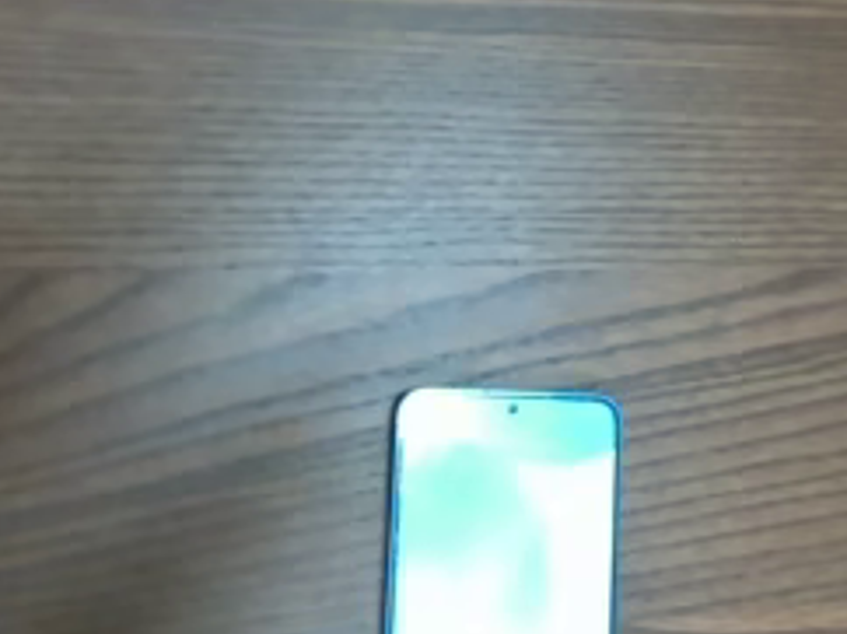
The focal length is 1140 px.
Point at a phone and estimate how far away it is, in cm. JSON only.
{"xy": [505, 453], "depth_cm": 37.0}
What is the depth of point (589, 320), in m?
0.393
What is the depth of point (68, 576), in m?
0.340
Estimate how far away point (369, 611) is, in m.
0.362
